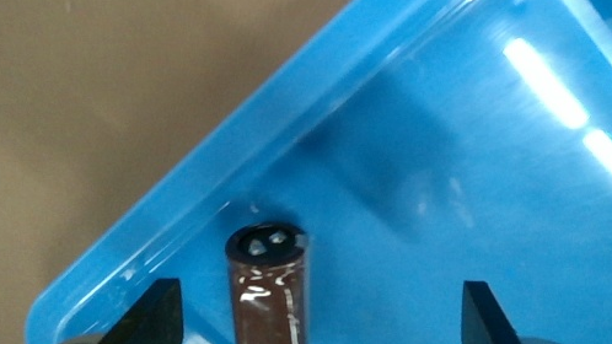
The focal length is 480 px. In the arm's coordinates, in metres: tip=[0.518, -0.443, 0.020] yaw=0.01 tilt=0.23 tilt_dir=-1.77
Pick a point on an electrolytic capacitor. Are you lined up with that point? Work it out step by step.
Electrolytic capacitor: pixel (270, 310)
Where the gripper would land: (328, 264)
Offset right in the image ~ -0.017 m
Offset up in the image ~ 0.002 m
Image right, in the arm's axes = (cos(yaw), sin(yaw)) = (cos(0.01), sin(0.01)) = (1.000, 0.010)
Image up, in the arm's axes = (-sin(yaw), cos(yaw)) = (-0.010, 1.000)
Move = offset right * image right + offset up * image up = -0.017 * (1.000, 0.010) + 0.002 * (-0.010, 1.000) = (-0.017, 0.002) m
Goal = tip + move = (0.518, -0.443) + (-0.017, 0.002) = (0.501, -0.441) m
Length of the move = sqrt((-0.017)**2 + 0.002**2) = 0.017 m
Lined up (within 0.02 m)? 0.017 < 0.02, so yes
